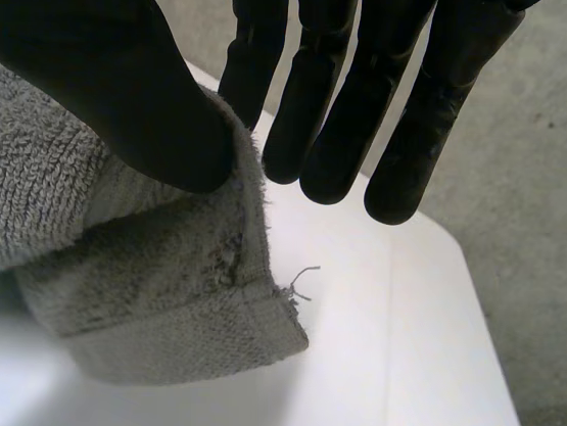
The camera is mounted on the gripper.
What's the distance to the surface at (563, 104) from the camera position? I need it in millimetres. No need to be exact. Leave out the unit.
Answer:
572
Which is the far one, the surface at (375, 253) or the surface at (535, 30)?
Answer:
surface at (535, 30)
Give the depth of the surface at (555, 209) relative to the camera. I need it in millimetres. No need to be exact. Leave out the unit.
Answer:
626
